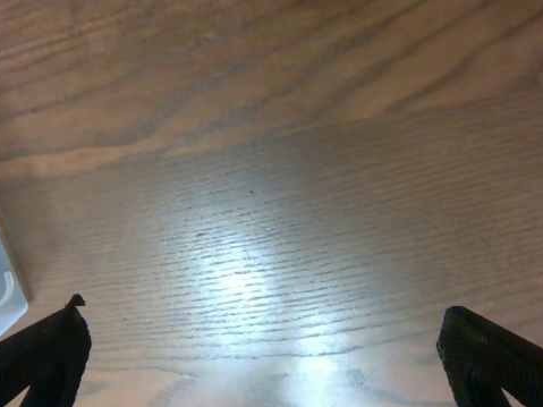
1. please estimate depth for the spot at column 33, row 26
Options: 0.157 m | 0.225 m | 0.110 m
0.225 m
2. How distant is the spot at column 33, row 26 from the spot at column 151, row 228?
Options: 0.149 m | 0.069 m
0.149 m
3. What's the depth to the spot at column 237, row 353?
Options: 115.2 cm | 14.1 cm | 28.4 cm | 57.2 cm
28.4 cm
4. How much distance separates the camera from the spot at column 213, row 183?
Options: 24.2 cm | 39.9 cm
24.2 cm
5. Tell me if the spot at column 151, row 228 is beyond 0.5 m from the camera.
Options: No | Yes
No
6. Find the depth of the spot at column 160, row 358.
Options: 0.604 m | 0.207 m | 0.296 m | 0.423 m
0.296 m
